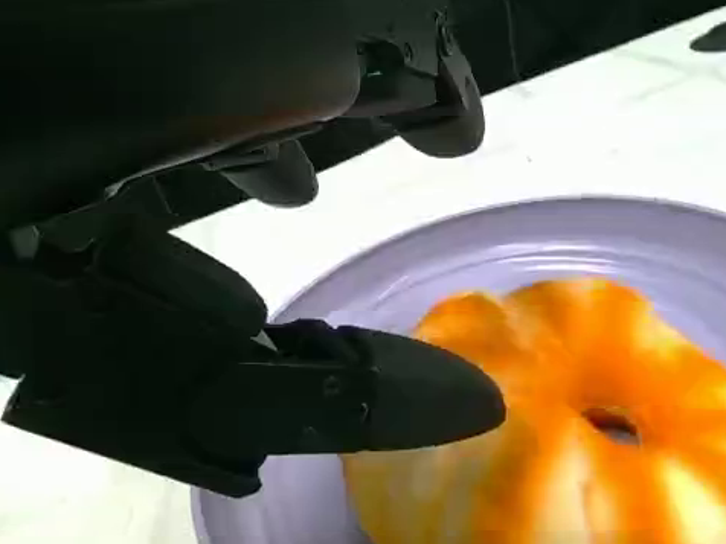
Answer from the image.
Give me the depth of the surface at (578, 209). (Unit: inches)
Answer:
10.2 inches or so.
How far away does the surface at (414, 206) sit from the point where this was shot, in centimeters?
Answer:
37.1 centimeters.
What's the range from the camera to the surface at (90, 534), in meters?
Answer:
I'd say 0.218 meters.
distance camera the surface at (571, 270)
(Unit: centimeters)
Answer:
Roughly 25.0 centimeters.
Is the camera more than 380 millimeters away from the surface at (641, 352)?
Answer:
no
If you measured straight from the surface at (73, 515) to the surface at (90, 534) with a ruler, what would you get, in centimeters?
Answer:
Roughly 1.6 centimeters in a straight line.
